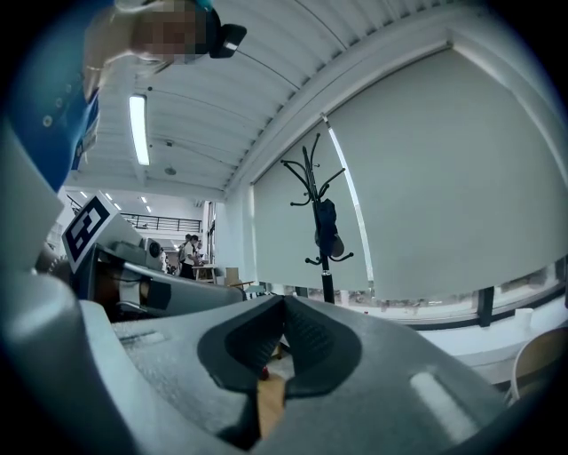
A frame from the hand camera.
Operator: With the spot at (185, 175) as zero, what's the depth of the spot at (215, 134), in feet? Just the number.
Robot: -1.9
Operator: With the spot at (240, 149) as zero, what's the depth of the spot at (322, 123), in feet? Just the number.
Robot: -2.1
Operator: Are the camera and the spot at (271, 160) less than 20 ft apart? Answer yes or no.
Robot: yes
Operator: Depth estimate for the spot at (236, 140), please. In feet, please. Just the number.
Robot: 6.0
